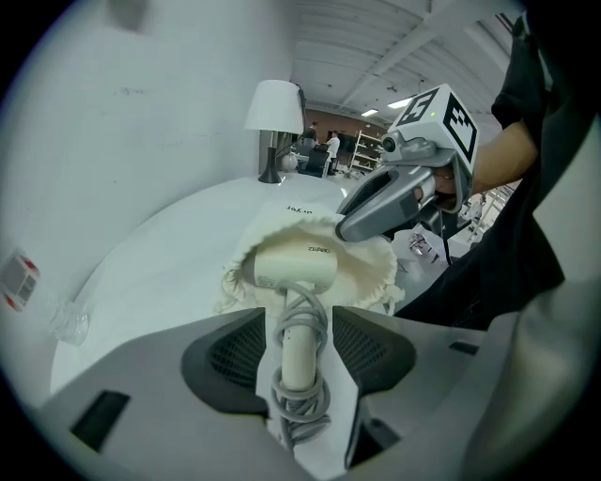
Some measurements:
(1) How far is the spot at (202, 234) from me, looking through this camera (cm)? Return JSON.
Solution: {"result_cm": 25.8}
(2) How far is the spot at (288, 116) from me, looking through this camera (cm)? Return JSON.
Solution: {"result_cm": 35.0}
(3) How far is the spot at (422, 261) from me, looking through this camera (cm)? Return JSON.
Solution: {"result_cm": 163.1}
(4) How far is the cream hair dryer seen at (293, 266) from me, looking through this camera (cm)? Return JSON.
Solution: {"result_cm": 15.1}
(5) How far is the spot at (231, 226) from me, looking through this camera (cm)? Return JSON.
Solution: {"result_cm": 29.2}
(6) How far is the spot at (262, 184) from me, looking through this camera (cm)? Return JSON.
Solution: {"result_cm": 51.3}
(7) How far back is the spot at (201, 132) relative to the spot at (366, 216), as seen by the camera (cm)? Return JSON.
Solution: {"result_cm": 24.1}
